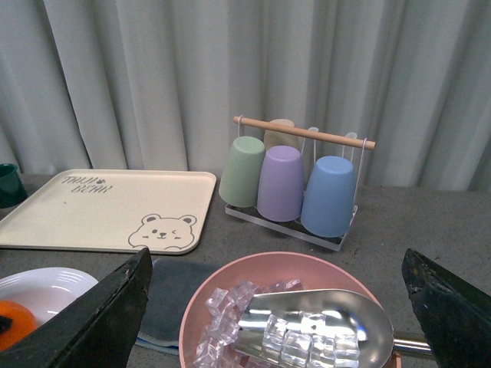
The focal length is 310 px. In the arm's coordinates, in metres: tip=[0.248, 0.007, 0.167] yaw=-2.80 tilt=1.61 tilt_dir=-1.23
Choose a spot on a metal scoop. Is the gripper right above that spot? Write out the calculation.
Metal scoop: at (350, 310)
Going straight down, the gripper lands: below the picture
Gap right in the picture ~ 0.087 m
Gap up in the picture ~ 0.129 m
Picture right, in the arm's axes = (cos(yaw), sin(yaw)) = (cos(-2.80), sin(-2.80)) = (-0.942, -0.335)
Picture up, in the arm's axes = (-sin(yaw), cos(yaw)) = (0.335, -0.942)
Move = gap right * picture right + gap up * picture up = 0.087 * (-0.942, -0.335) + 0.129 * (0.335, -0.942) = (-0.039, -0.151) m
New position = tip + move = (0.248, 0.007) + (-0.039, -0.151) = (0.209, -0.144) m
Length of the move = sqrt((-0.039)**2 + (-0.151)**2) = 0.156 m
Lined up (within 0.02 m)? 0.156 >= 0.02, so no
